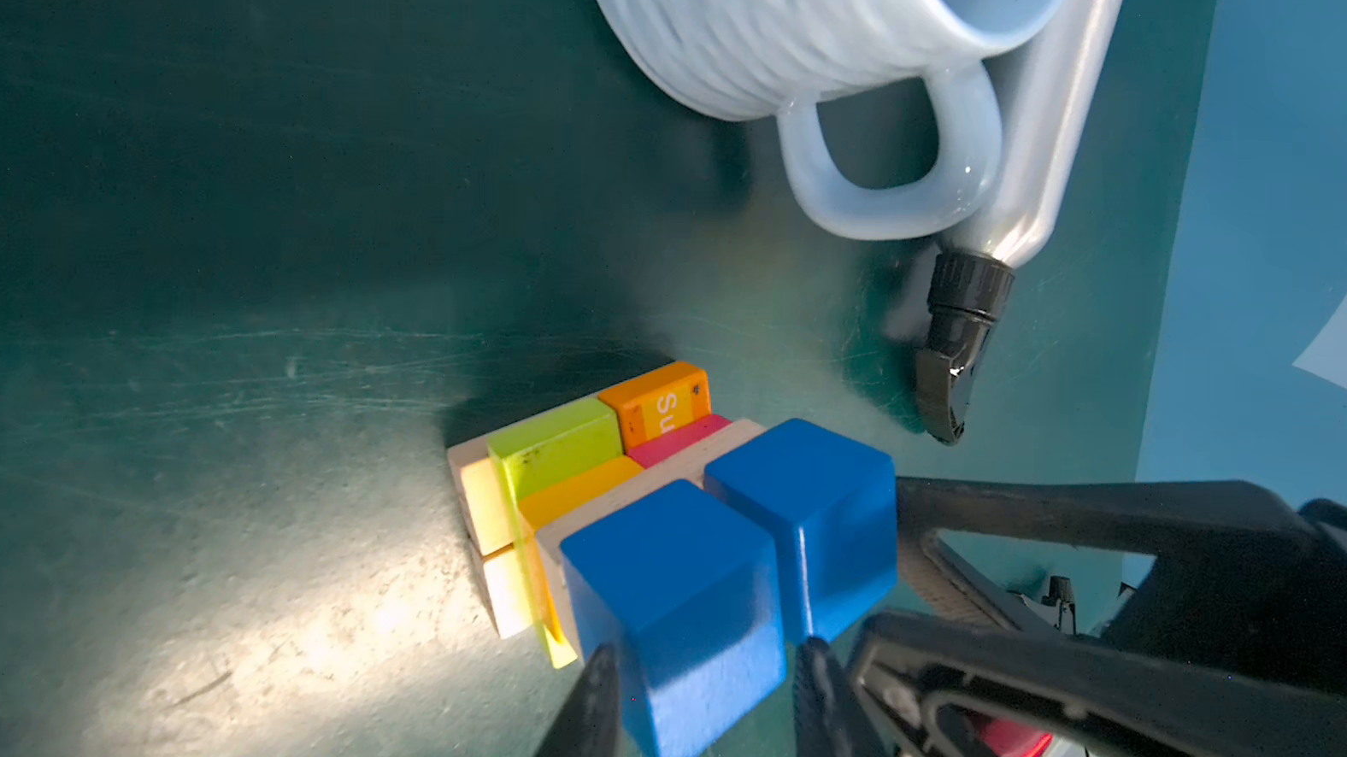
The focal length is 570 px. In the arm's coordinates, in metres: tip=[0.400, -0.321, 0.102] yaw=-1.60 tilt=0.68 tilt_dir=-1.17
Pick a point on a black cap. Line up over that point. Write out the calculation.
Black cap: pixel (972, 286)
Where the gripper would land: (682, 652)
Error right in the image: about 0.173 m
Error up in the image: about 0.041 m
Image right, in the arm's axes = (cos(yaw), sin(yaw)) = (cos(-1.60), sin(-1.60)) = (-0.029, -1.000)
Image up, in the arm's axes = (-sin(yaw), cos(yaw)) = (1.000, -0.029)
Move = error right * image right + error up * image up = 0.173 * (-0.029, -1.000) + 0.041 * (1.000, -0.029) = (0.036, -0.174) m
Target = tip + move = (0.400, -0.321) + (0.036, -0.174) = (0.436, -0.495) m
Distance to move = sqrt(0.036^2 + (-0.174)^2) = 0.178 m
Lined up before the move (within 0.02 m)? 0.178 >= 0.02, so no
